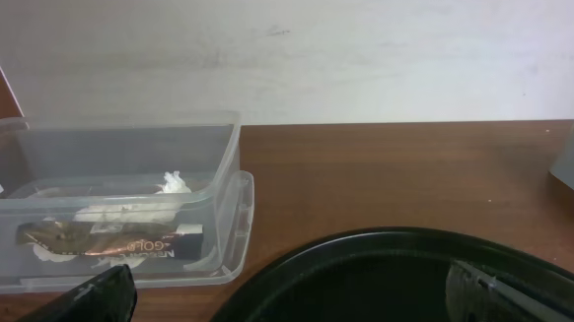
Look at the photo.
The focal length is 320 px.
> Camera distance of the spot at pixel (115,85)? [centimetres]
60.9
> Which is farther from the spot the photo was taken from, the spot at pixel (156,166) or the spot at pixel (255,42)?
spot at pixel (255,42)
> Has the spot at pixel (73,319) got more than 9.9 centimetres of space between it and the camera? (yes/no)
no
> Is the spot at pixel (68,279) more remote from the camera than the spot at pixel (259,104)? (yes/no)
no
> camera to the spot at pixel (493,254) distance pls
[centimetres]
30.0
